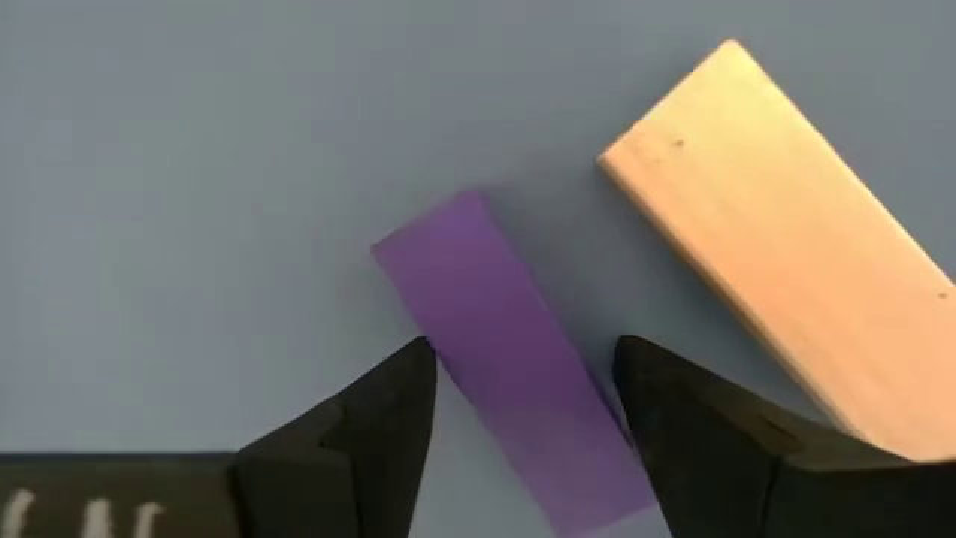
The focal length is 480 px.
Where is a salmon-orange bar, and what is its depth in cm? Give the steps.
Pixel: (777, 247)
Endpoints: (753, 327), (885, 209)
Apparent size = √((885 − 753)² + (327 − 209)²) = 177 px
Actual size ≈ 3.1 cm
Depth = focal length × actual size ÷ apparent size = 480 × 3.1 ÷ 177 = 8.4 cm
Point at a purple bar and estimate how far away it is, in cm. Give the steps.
Pixel: (501, 351)
Endpoints: (470, 401), (568, 341)
Apparent size = √((568 − 470)² + (401 − 341)²) = 115 px
Actual size ≈ 2.4 cm
Depth = focal length × actual size ÷ apparent size = 480 × 2.4 ÷ 115 = 10.0 cm
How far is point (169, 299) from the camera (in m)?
0.13
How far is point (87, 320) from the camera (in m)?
0.13
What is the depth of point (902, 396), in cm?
9.1
